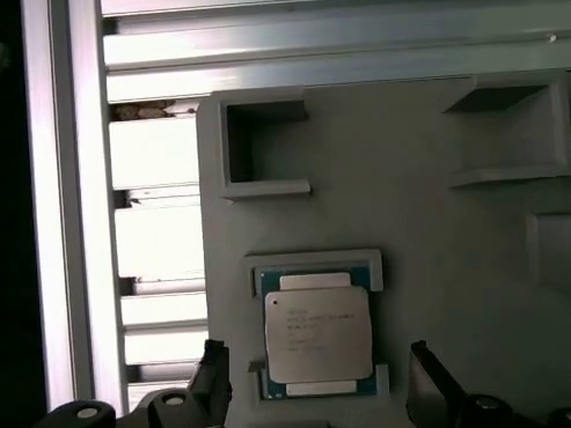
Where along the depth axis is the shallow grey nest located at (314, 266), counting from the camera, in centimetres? 18.9 centimetres.
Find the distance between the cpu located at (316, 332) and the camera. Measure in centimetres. It's 18.6 centimetres away.
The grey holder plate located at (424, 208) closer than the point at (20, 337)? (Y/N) Y
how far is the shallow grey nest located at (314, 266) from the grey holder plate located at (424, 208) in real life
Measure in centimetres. It comes to 5.5 centimetres.
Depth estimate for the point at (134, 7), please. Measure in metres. The point at (134, 7) sits about 0.208 metres away.
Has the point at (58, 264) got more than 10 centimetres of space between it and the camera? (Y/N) Y
